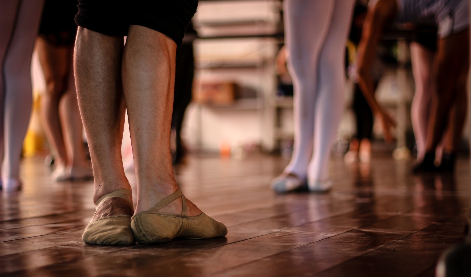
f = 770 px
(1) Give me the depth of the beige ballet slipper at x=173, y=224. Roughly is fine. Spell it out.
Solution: One hundred fifty-three centimetres
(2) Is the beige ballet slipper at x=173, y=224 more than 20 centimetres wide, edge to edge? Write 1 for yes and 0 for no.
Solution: 0
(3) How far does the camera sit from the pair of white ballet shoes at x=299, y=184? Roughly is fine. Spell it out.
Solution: Two hundred sixty-one centimetres
